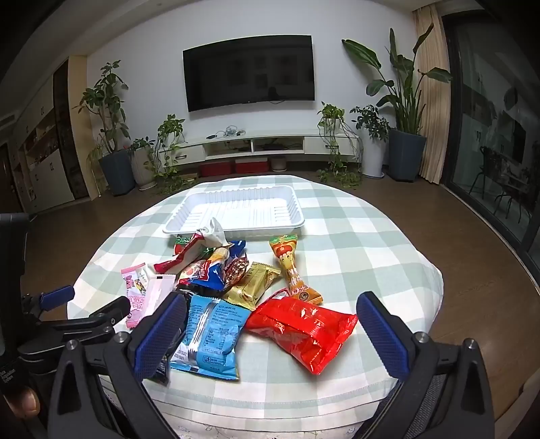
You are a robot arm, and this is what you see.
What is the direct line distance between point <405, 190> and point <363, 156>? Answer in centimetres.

52.7 cm

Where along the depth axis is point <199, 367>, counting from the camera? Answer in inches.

7.0 in

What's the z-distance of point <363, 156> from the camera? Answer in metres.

1.786 m

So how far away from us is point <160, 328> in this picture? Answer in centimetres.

7.5 cm

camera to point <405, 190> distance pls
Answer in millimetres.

1668 mm

